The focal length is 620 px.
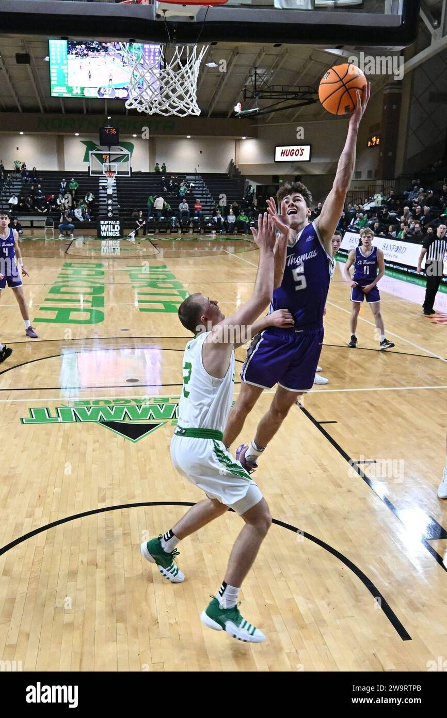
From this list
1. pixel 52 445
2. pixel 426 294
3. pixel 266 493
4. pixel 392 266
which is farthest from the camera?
pixel 392 266

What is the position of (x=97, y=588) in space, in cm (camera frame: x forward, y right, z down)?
(360, -73, 134)

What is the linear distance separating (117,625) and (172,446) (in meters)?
0.99

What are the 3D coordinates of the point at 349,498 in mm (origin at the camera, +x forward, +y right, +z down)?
(4719, 965, 1064)

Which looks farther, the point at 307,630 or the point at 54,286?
the point at 54,286

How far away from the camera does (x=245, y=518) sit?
3.12 m

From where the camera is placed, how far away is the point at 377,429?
240 inches

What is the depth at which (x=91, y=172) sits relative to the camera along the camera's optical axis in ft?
117

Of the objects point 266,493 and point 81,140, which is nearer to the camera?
point 266,493

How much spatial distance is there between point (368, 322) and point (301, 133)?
28.1 metres

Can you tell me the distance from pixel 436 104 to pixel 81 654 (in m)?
29.0

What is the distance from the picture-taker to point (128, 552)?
3.98 metres

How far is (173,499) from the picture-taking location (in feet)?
15.2

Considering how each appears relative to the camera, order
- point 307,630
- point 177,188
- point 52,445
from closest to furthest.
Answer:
point 307,630, point 52,445, point 177,188

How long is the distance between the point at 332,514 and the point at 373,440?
1507 millimetres

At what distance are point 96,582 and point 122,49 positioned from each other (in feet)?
33.0

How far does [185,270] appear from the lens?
1661 centimetres

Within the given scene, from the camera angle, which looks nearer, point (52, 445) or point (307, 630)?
point (307, 630)

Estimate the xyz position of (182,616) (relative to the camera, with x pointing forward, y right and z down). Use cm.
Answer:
(337, -22, 141)

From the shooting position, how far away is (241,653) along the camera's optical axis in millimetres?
3115

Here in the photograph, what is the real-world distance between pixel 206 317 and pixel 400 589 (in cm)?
199

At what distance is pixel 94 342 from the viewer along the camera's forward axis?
9.07m

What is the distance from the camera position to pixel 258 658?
307 cm
